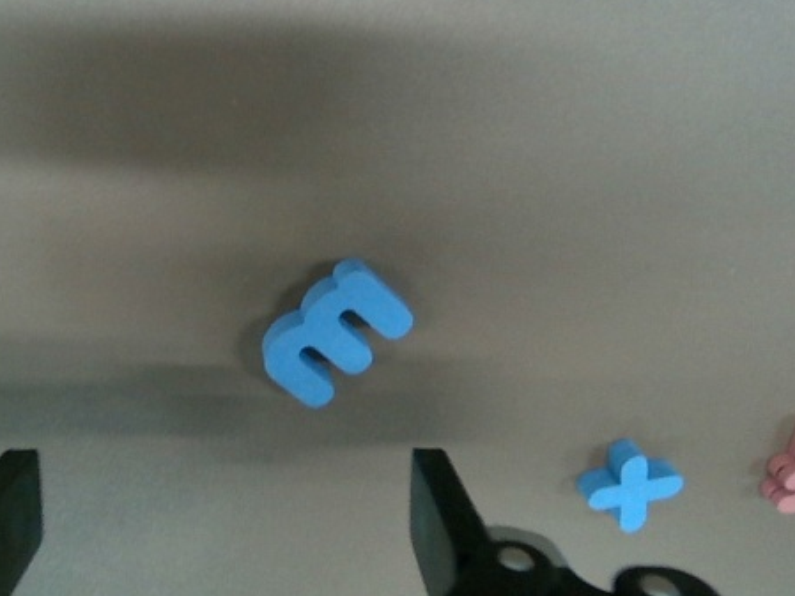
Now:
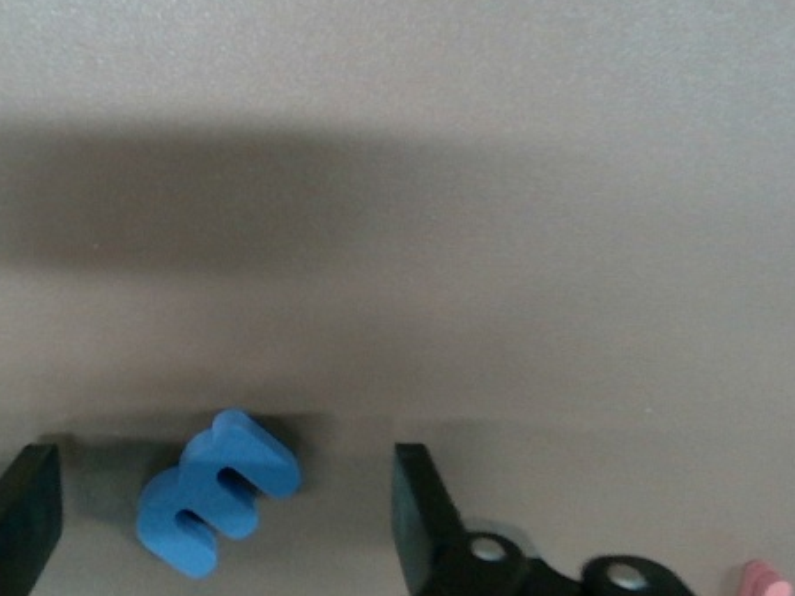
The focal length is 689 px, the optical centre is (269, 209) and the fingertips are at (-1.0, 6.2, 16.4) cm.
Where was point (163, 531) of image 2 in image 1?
[288, 366]
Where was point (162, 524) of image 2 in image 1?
[287, 360]
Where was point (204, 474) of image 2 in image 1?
[326, 316]
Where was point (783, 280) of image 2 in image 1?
out of view
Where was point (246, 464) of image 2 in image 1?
[365, 306]
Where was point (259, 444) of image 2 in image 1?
[377, 288]
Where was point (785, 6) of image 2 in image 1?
out of view
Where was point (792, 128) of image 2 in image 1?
out of view
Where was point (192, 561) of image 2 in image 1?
[312, 393]
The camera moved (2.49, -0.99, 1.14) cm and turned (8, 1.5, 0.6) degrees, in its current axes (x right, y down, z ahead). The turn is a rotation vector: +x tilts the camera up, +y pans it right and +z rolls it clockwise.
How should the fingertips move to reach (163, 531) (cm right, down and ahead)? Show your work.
Same point in image 1: (288, 366)
Lens distortion: small
With the camera's turn undone = (288, 366) rotated by (-8, -1.5, -0.6) degrees = (273, 471)
Disparity in x = 273 - 163 = 110 px
Pixels from centre = 273 - 269 = 4 px
Depth = (focal length * move right - pixels from centre * move ahead) / disparity = (689 * 2.49 - 4 * 1.14) / 110 = (1715.61 - 4.56) / 110 = 1711.05 / 110 = 15.6 cm
Right of the camera = (x - centre x) * depth / focal length = (163 - 269) * 15.6 / 689 = -2.4 cm
Down from the camera = (y - centre y) * depth / focal length = (531 - 209) * 15.6 / 689 = 7.3 cm
From the fingertips = (right, down, depth) - fingertips = (-2.4, 7.3, 15.6) - (-1.0, 6.2, 16.4) = (-1.4, 1.1, -0.8) cm
Would the fingertips close on that exact spot? maybe
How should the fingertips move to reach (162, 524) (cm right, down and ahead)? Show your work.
Same point in image 1: (287, 360)
Lens distortion: small
With the camera's turn undone = (287, 360) rotated by (-8, -1.5, -0.6) degrees = (271, 465)
Disparity in x = 271 - 162 = 109 px
Pixels from centre = 271 - 269 = 2 px
Depth = (focal length * move right - pixels from centre * move ahead) / disparity = (689 * 2.49 - 2 * 1.14) / 109 = (1715.61 - 2.28) / 109 = 1713.33 / 109 = 15.7 cm
Right of the camera = (x - centre x) * depth / focal length = (162 - 269) * 15.7 / 689 = -2.4 cm
Down from the camera = (y - centre y) * depth / focal length = (524 - 209) * 15.7 / 689 = 7.2 cm
From the fingertips = (right, down, depth) - fingertips = (-2.4, 7.2, 15.7) - (-1.0, 6.2, 16.4) = (-1.4, 1.0, -0.7) cm
Would the fingertips close on that exact spot? yes
